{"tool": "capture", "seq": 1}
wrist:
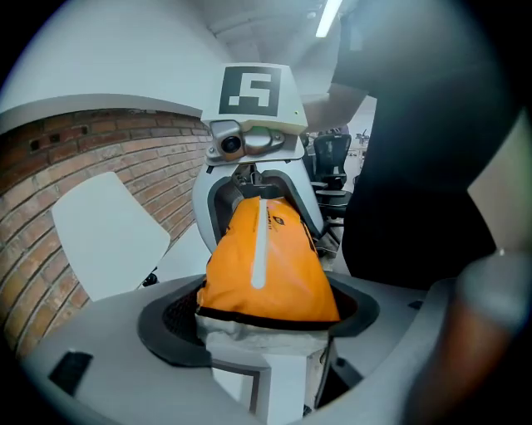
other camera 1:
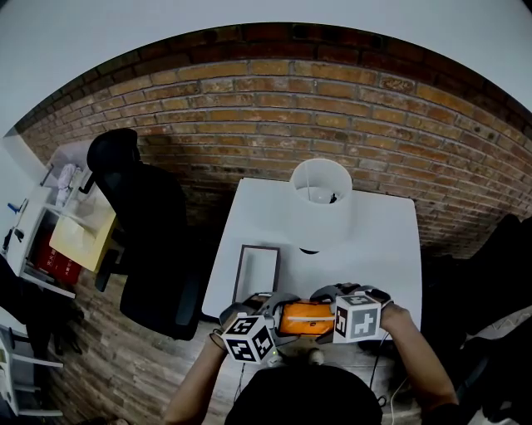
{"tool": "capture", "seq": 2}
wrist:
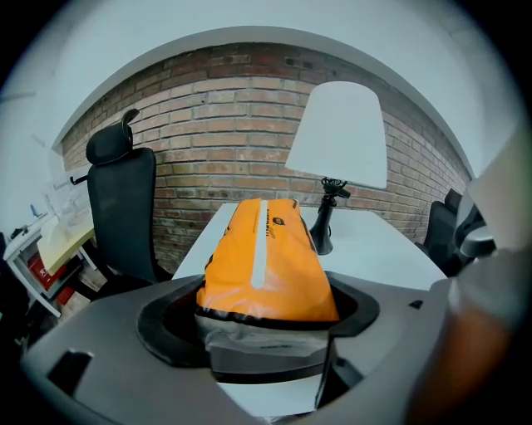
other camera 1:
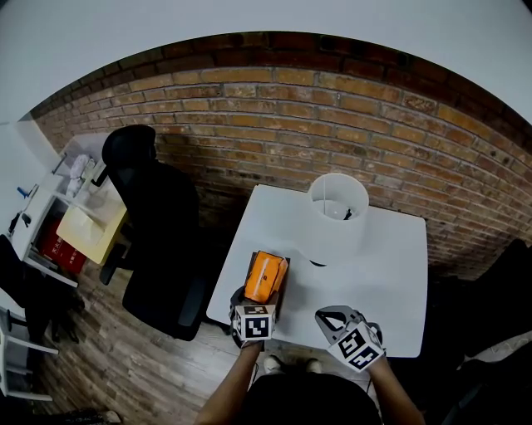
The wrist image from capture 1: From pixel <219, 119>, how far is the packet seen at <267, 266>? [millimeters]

around 127 millimetres

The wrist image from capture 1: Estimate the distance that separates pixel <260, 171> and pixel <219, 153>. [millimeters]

around 43 millimetres

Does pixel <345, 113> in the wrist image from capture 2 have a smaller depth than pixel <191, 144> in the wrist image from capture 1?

yes

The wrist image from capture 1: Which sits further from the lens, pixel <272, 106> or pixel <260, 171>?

pixel <260, 171>

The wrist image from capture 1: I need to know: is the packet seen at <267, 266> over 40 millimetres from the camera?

yes

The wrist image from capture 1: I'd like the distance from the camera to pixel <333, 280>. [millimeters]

around 96 millimetres

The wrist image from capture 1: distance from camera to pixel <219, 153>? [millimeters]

around 107 millimetres

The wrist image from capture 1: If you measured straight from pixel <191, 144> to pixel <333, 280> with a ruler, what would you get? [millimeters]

around 1027 millimetres

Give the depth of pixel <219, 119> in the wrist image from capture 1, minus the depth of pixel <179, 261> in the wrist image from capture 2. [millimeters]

-693 millimetres

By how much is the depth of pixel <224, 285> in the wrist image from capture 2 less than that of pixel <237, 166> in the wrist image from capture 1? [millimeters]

33 millimetres

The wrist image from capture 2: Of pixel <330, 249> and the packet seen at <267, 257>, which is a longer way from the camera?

pixel <330, 249>

